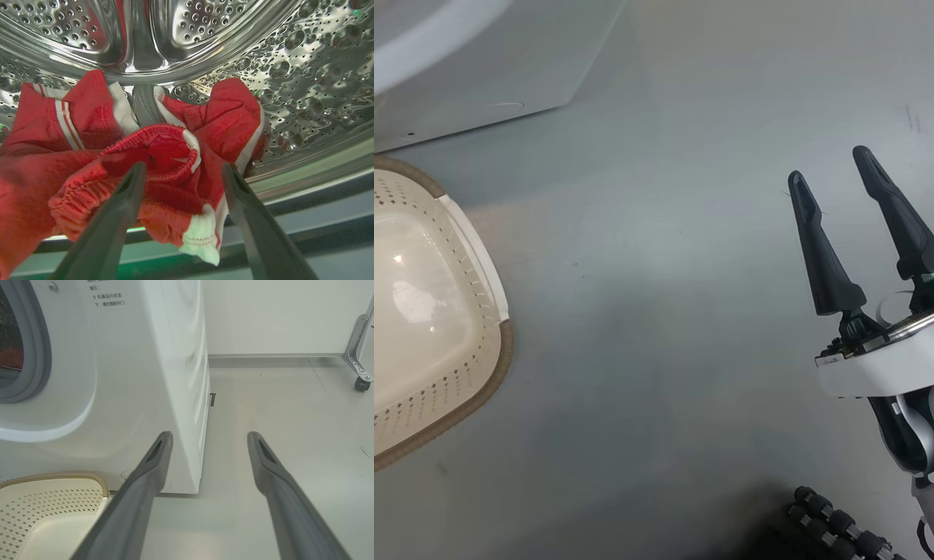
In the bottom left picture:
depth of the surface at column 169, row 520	43.4 cm
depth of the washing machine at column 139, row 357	22.7 cm
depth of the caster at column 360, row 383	63.8 cm
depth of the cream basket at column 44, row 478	40.4 cm
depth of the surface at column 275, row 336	74.3 cm
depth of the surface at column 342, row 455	47.9 cm
